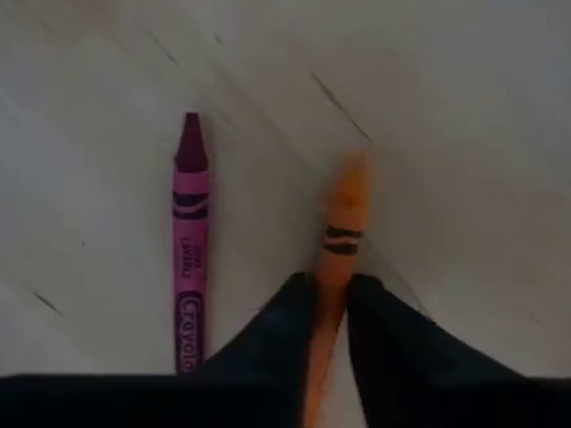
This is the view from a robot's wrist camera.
(1) Please tell me the depth of the magenta crayon at (188, 245) as seen from the camera. Measure in cm. A rough figure will do. Spell it out.
Solution: Ten centimetres
(2) If I'm looking through this camera, how far away is the surface at (25, 94), in cm? A rough figure will do. Spell it out.
Solution: Ten centimetres
(3) Please tell me the depth of the orange crayon at (341, 221) as seen from the camera. Measure in cm. A rough figure will do. Spell it out.
Solution: Nine centimetres
(4) quick check: the surface at (136, 365) or the surface at (527, 113) closer to cam?
Solution: The surface at (527, 113)
